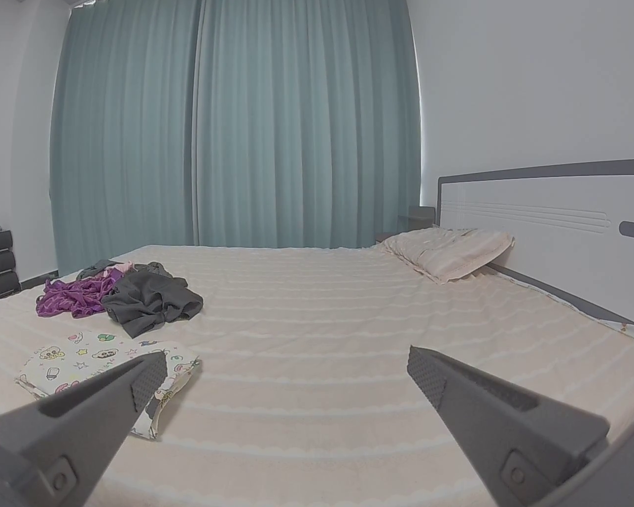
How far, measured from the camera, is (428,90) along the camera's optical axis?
157.5 cm

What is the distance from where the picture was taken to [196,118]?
160.4cm

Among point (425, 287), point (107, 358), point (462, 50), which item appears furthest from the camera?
point (462, 50)

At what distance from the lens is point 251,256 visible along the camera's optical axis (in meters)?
1.37

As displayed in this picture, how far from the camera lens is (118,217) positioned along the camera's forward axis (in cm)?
172.8

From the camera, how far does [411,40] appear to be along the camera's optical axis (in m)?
1.61

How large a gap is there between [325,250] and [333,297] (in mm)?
738

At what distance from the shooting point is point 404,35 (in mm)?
1600

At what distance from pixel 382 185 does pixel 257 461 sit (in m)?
1.87

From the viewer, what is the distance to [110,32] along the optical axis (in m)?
1.32

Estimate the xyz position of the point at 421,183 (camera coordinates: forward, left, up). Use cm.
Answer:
(186.5, -81.2, 52.2)

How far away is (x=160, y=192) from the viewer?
5.641 feet

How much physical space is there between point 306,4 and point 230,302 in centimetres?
225.6

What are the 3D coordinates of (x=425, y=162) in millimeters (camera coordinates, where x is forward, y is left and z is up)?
(1775, -821, 652)

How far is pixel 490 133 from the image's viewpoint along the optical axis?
105.9cm

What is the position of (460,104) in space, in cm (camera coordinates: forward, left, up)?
(125.4, -86.3, 83.2)

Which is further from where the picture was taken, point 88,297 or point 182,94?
point 182,94

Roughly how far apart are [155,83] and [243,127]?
2.877 feet

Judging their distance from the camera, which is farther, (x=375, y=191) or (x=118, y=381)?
(x=375, y=191)

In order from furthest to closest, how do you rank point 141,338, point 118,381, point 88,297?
point 88,297 > point 141,338 > point 118,381

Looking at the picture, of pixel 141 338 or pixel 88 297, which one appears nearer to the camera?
pixel 141 338

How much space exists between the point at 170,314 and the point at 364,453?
1.803 feet

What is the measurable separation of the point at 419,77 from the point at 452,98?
0.54m
